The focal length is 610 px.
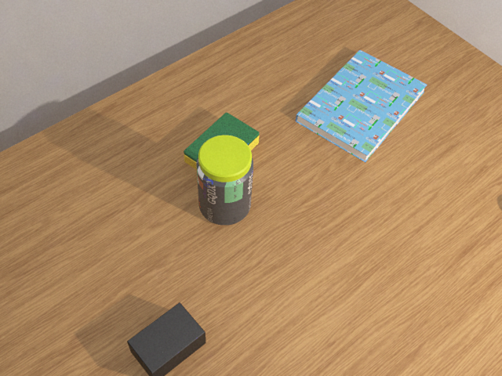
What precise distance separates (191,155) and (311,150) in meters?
0.192

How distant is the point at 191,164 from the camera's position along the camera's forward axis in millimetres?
935

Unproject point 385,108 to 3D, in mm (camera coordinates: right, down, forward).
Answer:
(220, -130, 1003)

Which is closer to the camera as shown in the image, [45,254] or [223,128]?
[45,254]

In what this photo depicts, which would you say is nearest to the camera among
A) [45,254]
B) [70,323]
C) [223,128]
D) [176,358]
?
[176,358]

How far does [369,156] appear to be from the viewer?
38.01 inches

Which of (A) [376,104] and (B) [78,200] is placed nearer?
(B) [78,200]

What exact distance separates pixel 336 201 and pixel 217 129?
0.215 metres

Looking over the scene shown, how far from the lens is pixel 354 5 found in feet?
3.858

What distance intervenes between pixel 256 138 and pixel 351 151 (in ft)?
0.498

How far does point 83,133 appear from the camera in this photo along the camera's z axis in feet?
3.187

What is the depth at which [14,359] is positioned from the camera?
762mm

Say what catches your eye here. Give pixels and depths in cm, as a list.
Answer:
- jar (224, 179): 79.0 cm
- book (361, 105): 100.5 cm

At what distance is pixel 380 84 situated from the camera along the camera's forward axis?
3.389 ft

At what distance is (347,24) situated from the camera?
3.753ft

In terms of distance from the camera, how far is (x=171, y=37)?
1117mm

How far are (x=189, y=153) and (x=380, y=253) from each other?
315 millimetres

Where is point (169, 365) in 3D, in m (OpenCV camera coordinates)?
(-0.099, 0.215, 0.741)
